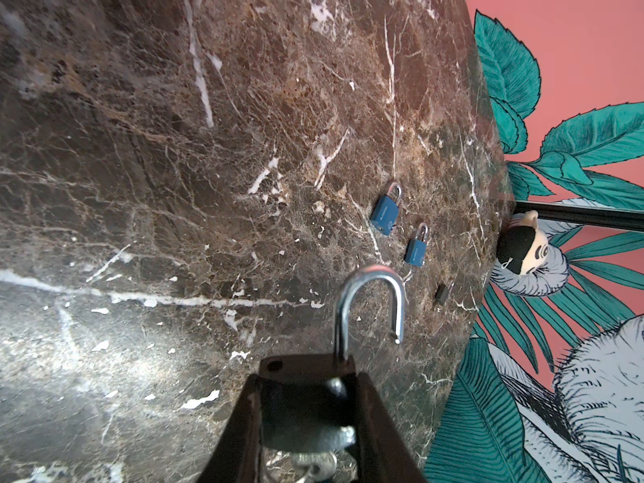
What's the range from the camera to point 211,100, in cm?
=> 19.0 cm
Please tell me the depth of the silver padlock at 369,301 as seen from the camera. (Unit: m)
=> 0.372 m
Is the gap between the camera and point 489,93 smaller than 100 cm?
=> Yes
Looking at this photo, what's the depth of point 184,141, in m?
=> 0.184 m
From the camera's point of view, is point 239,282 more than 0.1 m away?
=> Yes
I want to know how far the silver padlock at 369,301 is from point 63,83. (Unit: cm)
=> 34.6 cm
